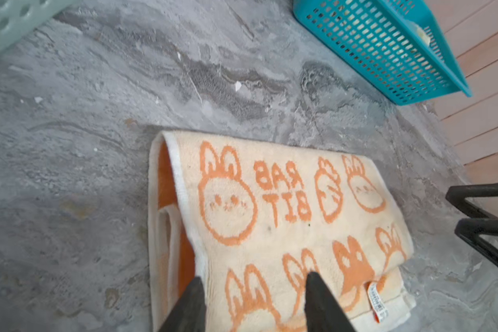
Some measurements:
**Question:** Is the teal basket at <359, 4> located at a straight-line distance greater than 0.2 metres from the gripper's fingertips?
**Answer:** yes

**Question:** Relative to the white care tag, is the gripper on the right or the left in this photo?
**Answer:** left

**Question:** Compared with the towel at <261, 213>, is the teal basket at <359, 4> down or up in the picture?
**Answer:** up

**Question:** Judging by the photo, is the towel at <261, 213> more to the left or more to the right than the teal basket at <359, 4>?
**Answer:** left

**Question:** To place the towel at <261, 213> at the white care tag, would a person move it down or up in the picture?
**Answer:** down

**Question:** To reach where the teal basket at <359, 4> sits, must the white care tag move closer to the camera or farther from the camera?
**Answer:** farther

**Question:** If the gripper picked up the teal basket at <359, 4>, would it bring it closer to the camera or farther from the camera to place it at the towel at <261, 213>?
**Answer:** closer

